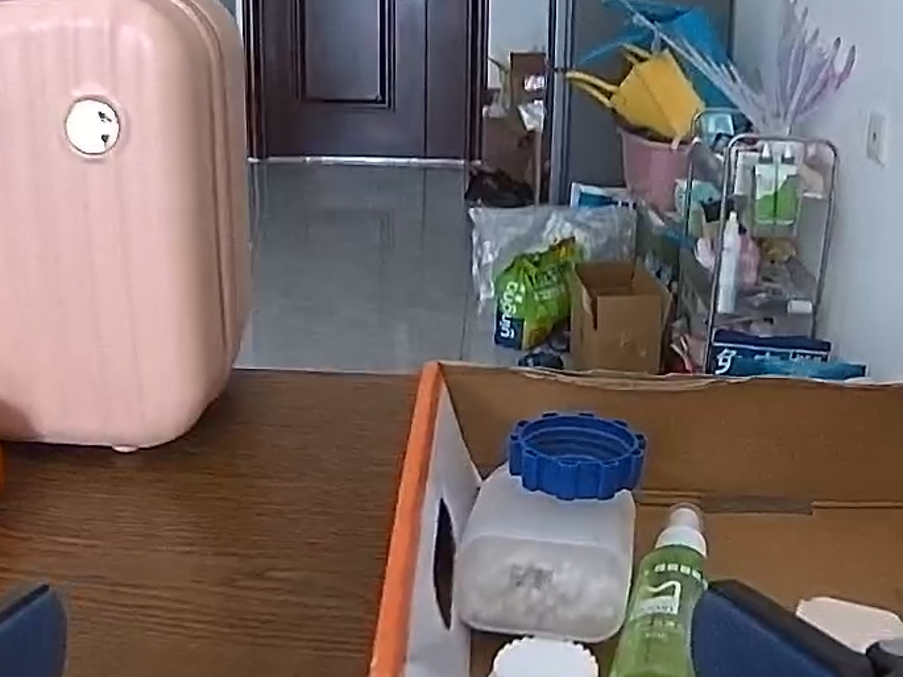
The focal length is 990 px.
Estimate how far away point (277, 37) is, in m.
4.649
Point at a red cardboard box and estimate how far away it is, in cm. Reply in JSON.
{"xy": [821, 490], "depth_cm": 45.4}
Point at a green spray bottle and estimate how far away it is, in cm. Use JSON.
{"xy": [653, 663], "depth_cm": 31.4}
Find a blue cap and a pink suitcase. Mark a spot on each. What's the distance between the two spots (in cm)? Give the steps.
Blue cap: at (572, 455), depth ~ 38.9 cm
Pink suitcase: at (38, 127), depth ~ 43.1 cm
Difference across the image ~ 27.7 cm
Depth difference = 43.1 - 38.9 = 4.2 cm
Distance = sqrt(difference across the image**2 + depth difference**2) = sqrt(27.7**2 + 4.2**2) = 28.0 cm
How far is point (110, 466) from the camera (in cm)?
50.1
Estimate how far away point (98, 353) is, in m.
0.477
